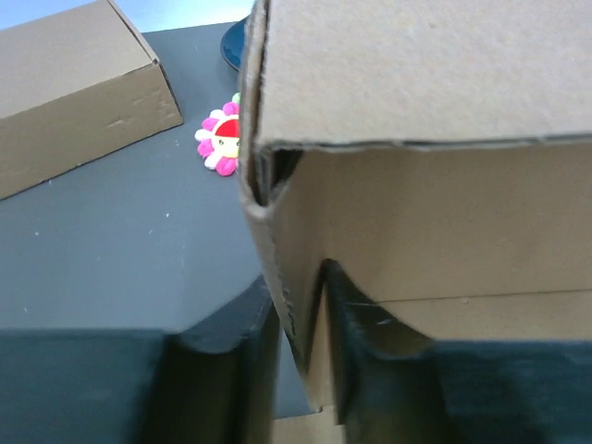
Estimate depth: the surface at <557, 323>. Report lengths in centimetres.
20.3cm
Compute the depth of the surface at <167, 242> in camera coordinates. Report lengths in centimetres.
26.5cm
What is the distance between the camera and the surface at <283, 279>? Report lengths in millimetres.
84mm
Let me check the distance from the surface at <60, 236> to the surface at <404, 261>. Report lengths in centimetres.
25.7cm
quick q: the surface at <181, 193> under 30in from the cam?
Yes
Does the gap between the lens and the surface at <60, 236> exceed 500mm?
No
